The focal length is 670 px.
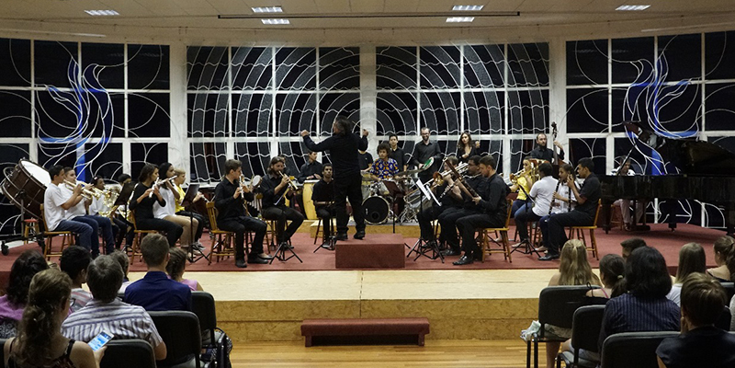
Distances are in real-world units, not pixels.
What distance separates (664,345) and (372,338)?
3.45m

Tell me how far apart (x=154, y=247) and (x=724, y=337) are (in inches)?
111

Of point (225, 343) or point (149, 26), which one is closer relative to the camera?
point (225, 343)

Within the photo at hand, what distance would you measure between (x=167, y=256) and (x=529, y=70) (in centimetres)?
1041

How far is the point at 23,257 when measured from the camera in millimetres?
3074

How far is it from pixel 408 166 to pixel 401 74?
6.31ft

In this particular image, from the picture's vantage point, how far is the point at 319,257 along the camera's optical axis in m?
8.48

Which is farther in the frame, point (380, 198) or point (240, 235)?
point (380, 198)

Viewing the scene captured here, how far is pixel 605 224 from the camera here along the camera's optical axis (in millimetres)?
11031

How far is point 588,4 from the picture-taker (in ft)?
35.7

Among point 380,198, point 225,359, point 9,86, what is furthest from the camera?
point 9,86

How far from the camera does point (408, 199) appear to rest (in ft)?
34.9

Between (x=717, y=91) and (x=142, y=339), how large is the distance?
463 inches

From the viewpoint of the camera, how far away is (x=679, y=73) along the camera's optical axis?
12234 millimetres

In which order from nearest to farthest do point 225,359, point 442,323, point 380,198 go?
1. point 225,359
2. point 442,323
3. point 380,198

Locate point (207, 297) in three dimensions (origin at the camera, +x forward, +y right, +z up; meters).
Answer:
(3.98, -0.95, -0.67)

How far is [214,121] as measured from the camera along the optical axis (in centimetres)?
1308

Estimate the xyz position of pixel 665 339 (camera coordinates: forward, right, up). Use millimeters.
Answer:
(2602, 1150, -597)

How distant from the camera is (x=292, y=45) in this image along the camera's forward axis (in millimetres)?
13195

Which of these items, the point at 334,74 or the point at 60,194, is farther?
the point at 334,74

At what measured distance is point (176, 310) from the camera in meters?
3.67

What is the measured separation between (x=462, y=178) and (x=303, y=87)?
19.9 feet

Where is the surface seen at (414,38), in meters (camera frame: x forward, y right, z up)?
(13.10, 0.92, 2.83)
